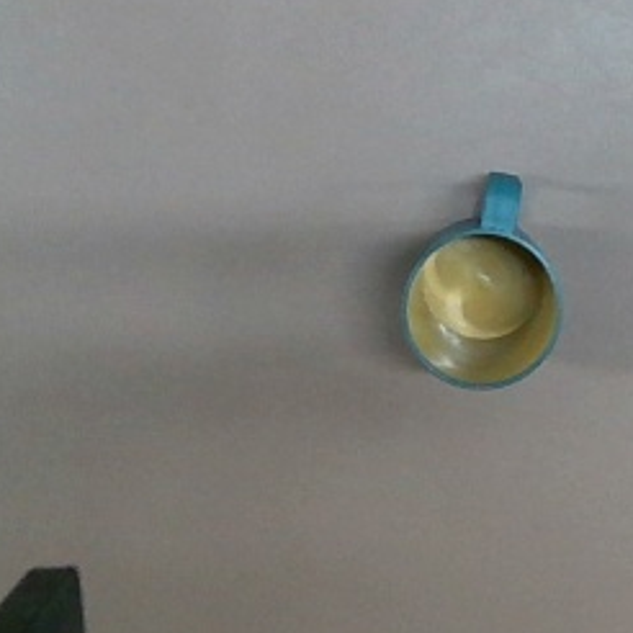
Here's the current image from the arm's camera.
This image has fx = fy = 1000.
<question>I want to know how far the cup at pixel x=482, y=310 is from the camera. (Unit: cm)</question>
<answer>It's about 58.9 cm away.</answer>
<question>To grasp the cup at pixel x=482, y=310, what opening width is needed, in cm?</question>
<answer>Just about 8.9 cm.</answer>
